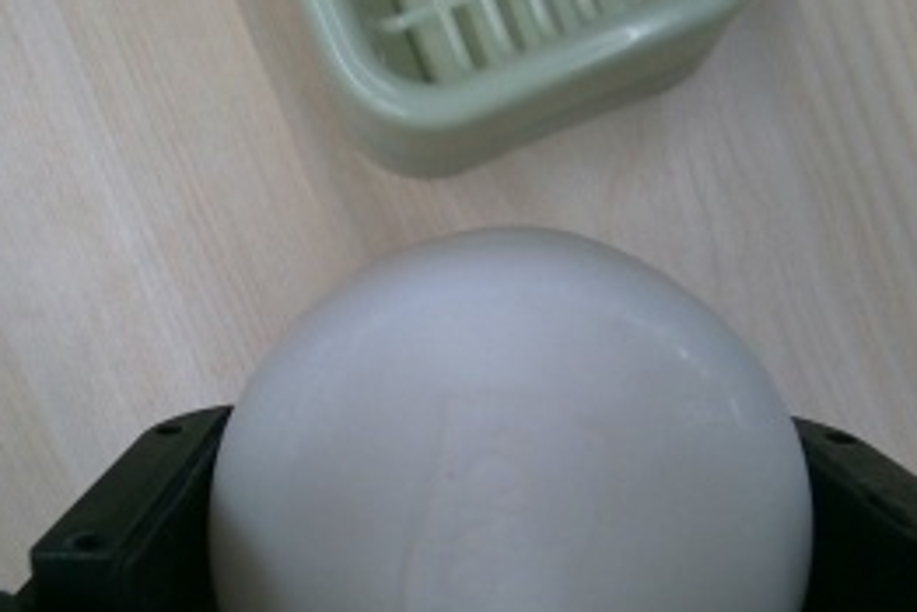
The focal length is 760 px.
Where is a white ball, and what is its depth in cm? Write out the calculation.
Location: (512, 533)
Edge pixels: (211, 524), (810, 524)
Span in the image = 810 - 211 = 599 px
Physical span ~ 6.0 cm
Distance from the camera = focal length * physical span / span in the image = 760 * 6.0 / 599 = 7.6 cm
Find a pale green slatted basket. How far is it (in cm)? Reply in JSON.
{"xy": [474, 61], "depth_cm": 14.8}
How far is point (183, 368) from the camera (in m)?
0.171
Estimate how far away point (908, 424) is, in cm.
17.1
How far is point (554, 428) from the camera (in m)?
0.069
